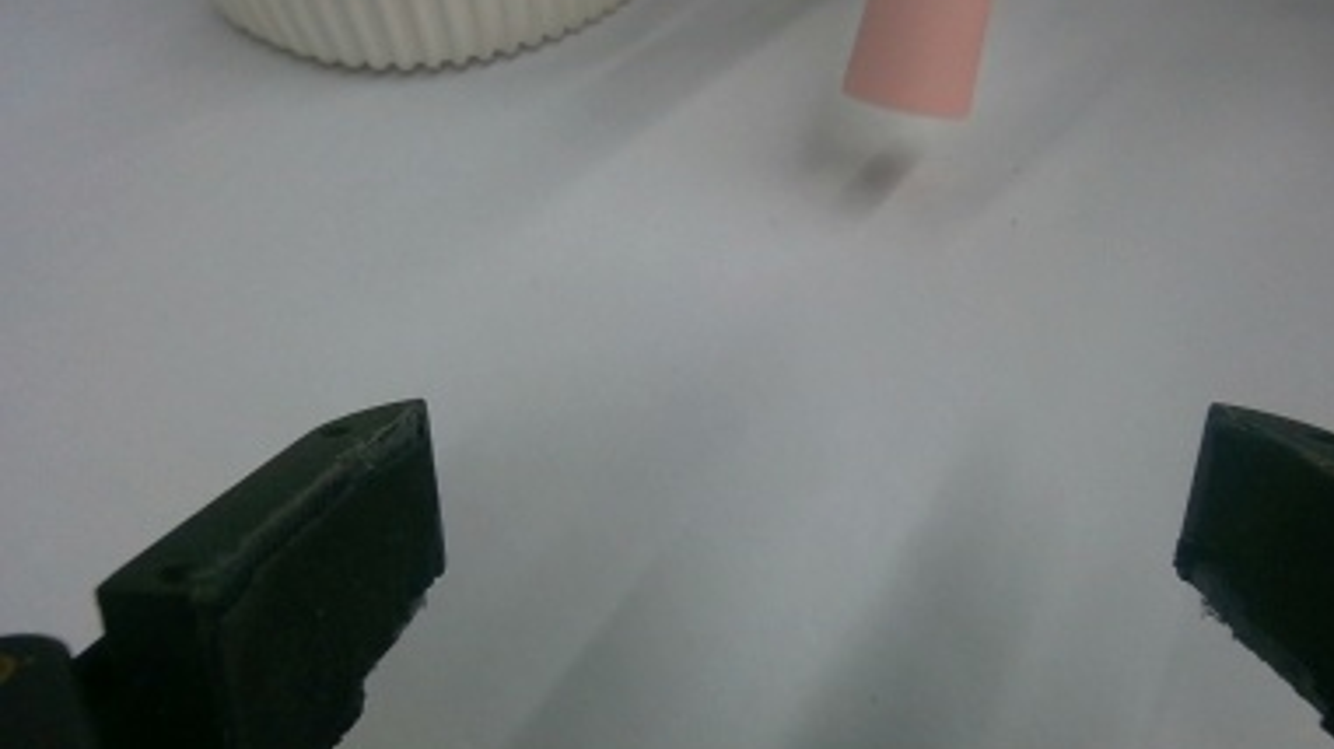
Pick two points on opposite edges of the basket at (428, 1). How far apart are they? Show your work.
Real span ~ 10.3 cm
Edges: (222, 14), (600, 14)
Span in pixels = 600 - 222 = 378 px
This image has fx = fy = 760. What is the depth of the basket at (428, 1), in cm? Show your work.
Depth = focal length * real span / span in pixels = 760 * 10.3 / 378 = 20.7 cm
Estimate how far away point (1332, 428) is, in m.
0.17
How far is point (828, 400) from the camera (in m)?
0.16
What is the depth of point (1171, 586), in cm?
14.3
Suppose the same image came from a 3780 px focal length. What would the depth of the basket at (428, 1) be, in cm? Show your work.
Depth = focal length * real span / span in pixels = 3780 * 10.3 / 378 = 103.0 cm
